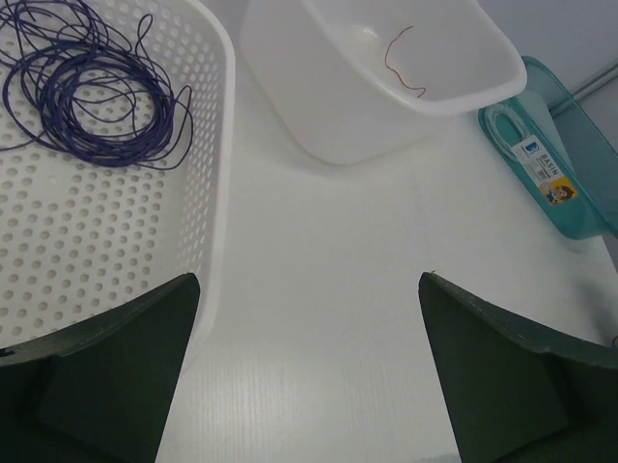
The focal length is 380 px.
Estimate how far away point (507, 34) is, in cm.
74.5
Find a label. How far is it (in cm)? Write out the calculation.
Location: (531, 151)
Edges: (522, 141), (566, 201)
Apparent size = sqrt((566 - 522)**2 + (201 - 141)**2) = 74 px
Actual size ~ 12.4 cm
Depth = focal length * actual size / apparent size = 380 * 12.4 / 74 = 63.7 cm
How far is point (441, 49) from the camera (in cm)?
58.5
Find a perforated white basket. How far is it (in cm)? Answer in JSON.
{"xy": [93, 236], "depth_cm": 30.0}
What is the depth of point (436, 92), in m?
0.595
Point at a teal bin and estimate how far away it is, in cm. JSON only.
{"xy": [572, 145], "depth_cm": 78.8}
